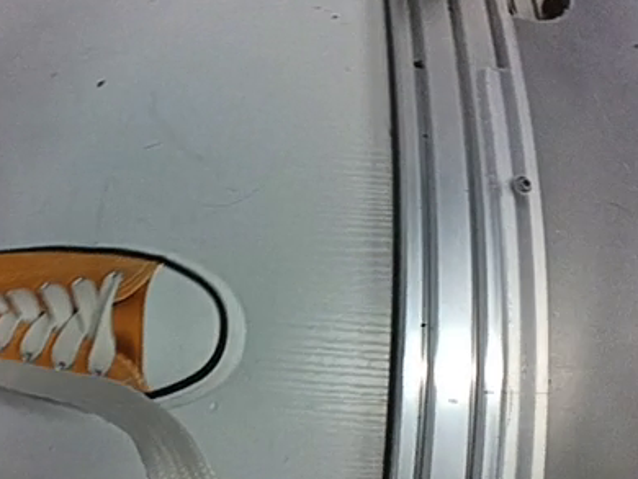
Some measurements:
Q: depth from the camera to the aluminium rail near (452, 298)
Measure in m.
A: 0.302 m.
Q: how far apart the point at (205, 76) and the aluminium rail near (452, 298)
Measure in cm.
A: 20.1 cm.
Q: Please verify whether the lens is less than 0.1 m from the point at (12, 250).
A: No.
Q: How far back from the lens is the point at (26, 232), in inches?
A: 11.6 in.
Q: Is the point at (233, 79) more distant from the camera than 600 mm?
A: No.
